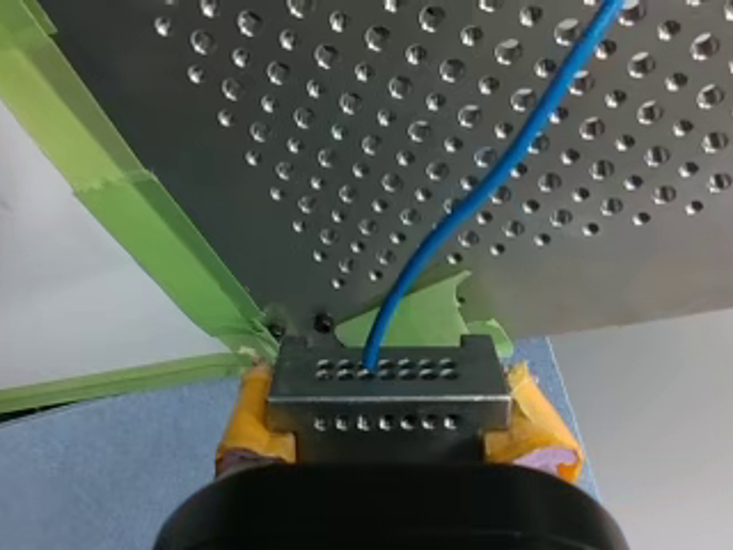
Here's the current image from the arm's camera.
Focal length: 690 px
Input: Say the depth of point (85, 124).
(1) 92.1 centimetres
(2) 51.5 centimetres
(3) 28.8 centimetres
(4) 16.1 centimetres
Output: (3) 28.8 centimetres
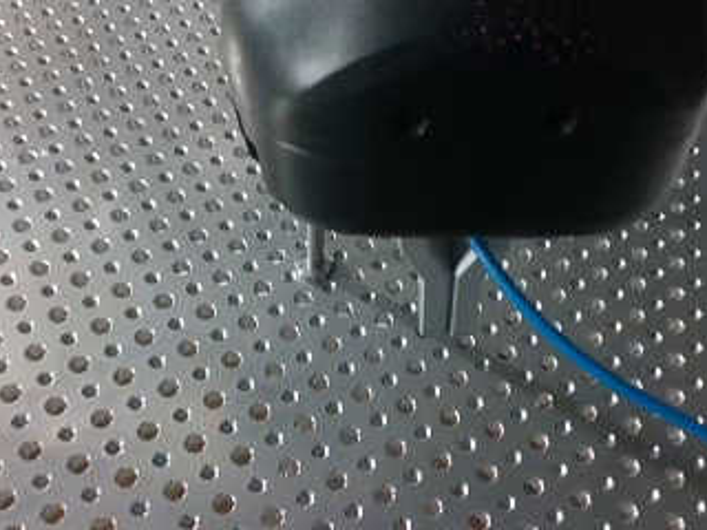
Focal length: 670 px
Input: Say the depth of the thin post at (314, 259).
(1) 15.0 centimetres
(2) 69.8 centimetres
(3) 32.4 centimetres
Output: (3) 32.4 centimetres
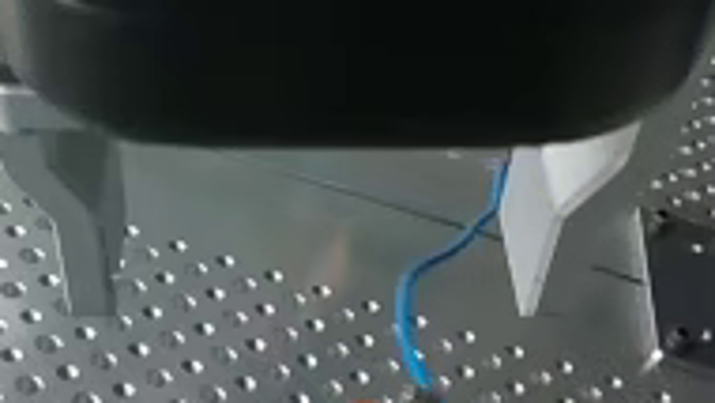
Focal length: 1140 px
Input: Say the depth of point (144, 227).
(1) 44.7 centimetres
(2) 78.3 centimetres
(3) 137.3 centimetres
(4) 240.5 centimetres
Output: (1) 44.7 centimetres
